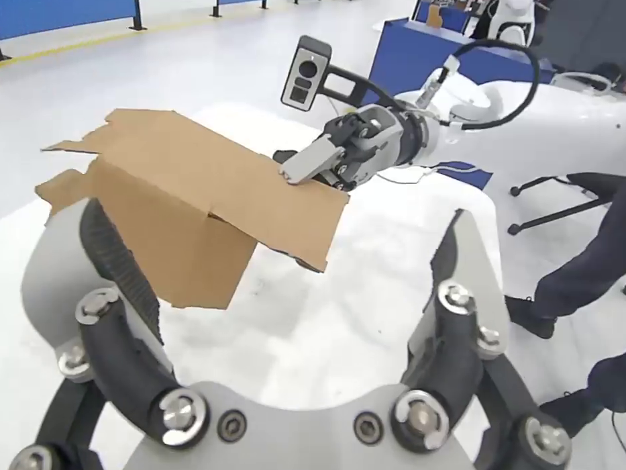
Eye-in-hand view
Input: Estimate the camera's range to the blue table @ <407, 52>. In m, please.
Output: 1.232 metres
